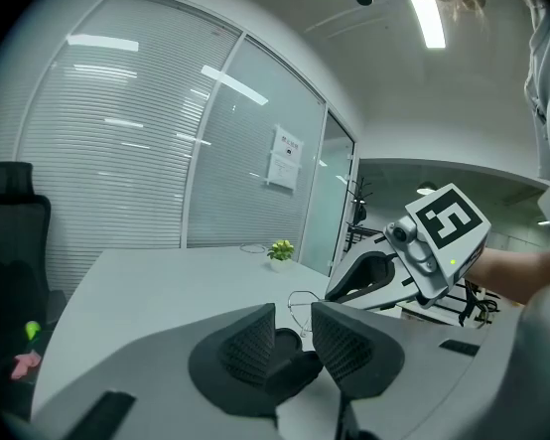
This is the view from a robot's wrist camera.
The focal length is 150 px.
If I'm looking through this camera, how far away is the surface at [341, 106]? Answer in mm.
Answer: ~1568 millimeters
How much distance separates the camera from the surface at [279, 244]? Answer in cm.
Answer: ~70.0 centimeters
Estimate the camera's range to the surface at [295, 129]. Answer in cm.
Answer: ~120.3 centimeters
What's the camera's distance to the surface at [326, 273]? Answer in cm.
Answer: ~206.5 centimeters
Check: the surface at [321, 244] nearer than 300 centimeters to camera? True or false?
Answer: True
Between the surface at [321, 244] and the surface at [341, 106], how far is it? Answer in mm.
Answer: ~1816 millimeters
